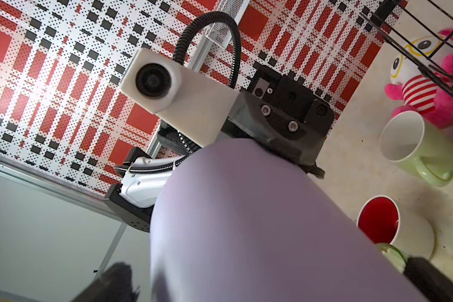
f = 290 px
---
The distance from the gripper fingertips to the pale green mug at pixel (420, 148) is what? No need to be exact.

15 inches

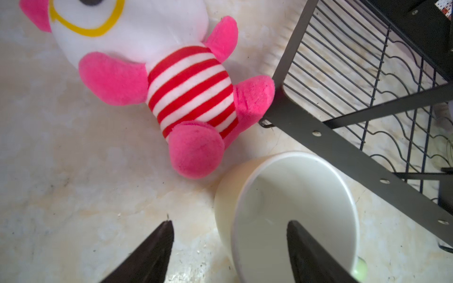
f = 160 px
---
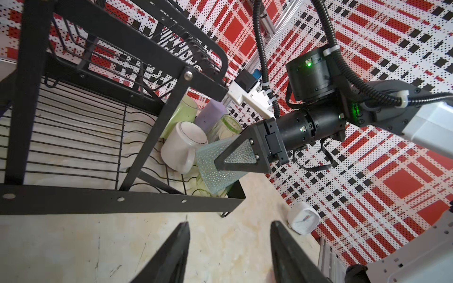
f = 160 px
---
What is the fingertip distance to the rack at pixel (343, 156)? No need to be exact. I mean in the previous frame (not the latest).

6 inches

